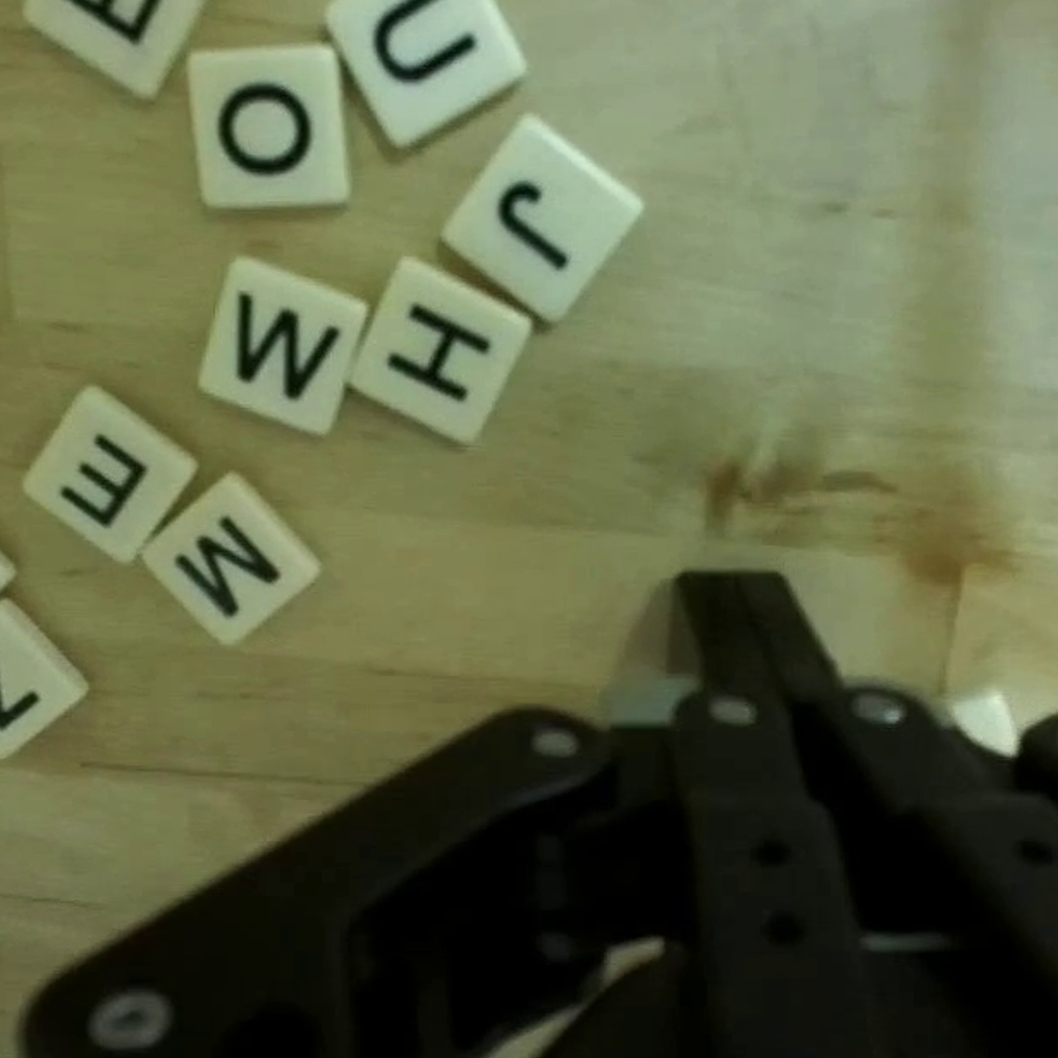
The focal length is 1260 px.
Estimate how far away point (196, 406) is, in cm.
17.3
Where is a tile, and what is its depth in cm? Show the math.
Location: (413, 23)
Edge pixels: (355, 79), (493, 0)
Size in the image = sqrt((493 - 355)^2 + (79 - 0)^2) = 159 px
Actual size: about 1.9 cm
Distance from the camera = focal length * actual size / size in the image = 1260 * 1.9 / 159 = 15.1 cm
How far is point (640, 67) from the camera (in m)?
0.153
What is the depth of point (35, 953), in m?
0.206
